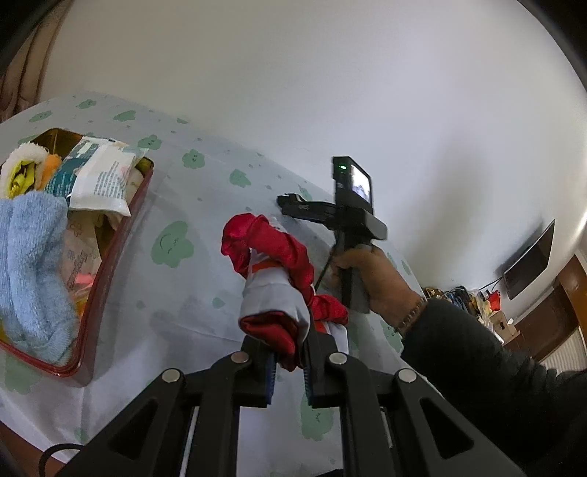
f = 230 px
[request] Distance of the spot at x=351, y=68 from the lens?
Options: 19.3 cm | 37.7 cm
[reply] 37.7 cm
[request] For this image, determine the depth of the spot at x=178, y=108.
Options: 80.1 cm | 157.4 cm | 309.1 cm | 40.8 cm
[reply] 40.8 cm
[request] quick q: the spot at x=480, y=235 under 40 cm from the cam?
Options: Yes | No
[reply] No
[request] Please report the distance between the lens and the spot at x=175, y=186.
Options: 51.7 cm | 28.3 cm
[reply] 28.3 cm
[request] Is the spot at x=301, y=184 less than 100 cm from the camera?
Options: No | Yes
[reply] Yes
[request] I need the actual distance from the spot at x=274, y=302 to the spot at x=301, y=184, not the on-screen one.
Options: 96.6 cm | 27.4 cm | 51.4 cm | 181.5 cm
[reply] 51.4 cm
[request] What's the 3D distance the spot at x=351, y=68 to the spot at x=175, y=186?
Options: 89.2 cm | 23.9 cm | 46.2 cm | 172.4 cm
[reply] 46.2 cm
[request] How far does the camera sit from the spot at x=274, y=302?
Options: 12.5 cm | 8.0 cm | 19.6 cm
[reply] 8.0 cm
